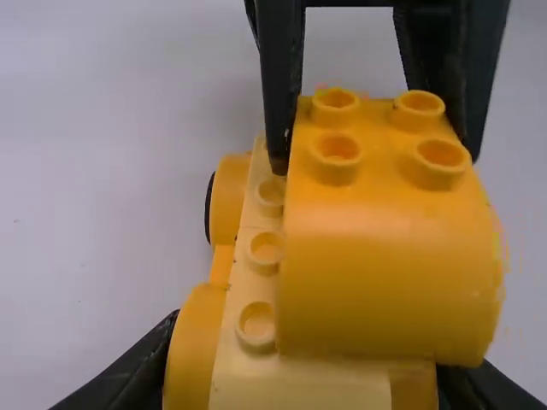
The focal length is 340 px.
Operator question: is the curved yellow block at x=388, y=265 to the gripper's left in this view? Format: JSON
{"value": false}

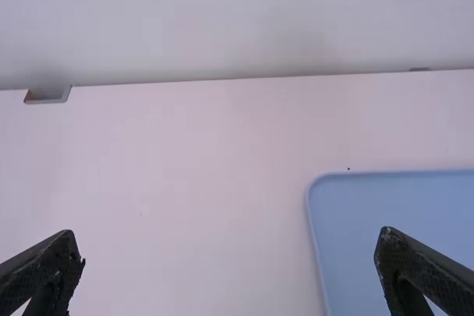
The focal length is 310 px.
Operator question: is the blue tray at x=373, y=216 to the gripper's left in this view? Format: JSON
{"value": false}

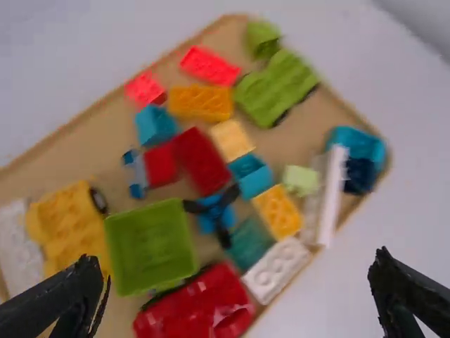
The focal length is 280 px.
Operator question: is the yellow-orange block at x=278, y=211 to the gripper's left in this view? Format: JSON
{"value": false}

